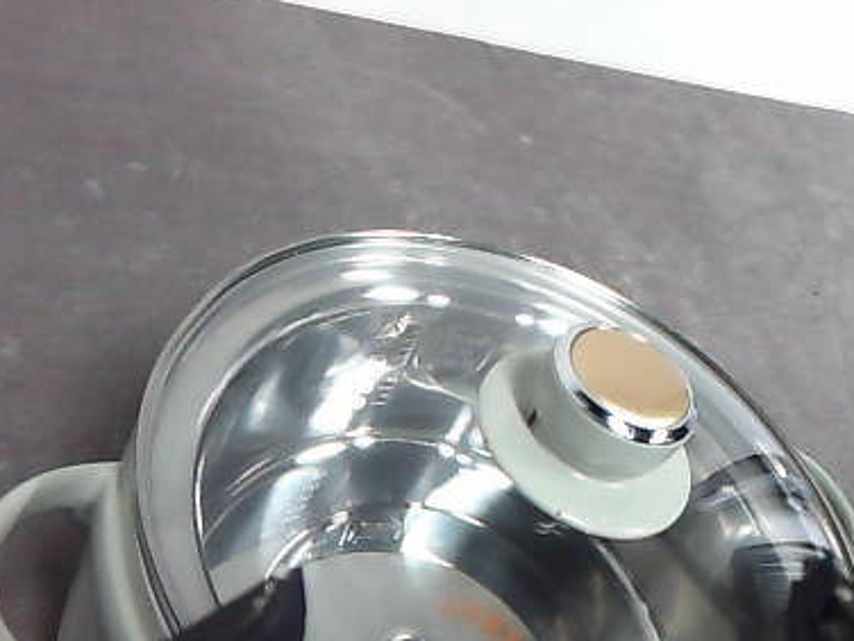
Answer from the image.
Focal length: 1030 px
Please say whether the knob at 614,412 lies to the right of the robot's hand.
Yes
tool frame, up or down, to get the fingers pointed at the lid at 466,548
Down
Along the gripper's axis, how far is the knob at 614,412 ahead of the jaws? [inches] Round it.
About 6 in
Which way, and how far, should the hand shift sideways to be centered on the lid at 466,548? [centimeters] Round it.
Left by 3 cm
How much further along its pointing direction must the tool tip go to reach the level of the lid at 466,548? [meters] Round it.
About 0.25 m
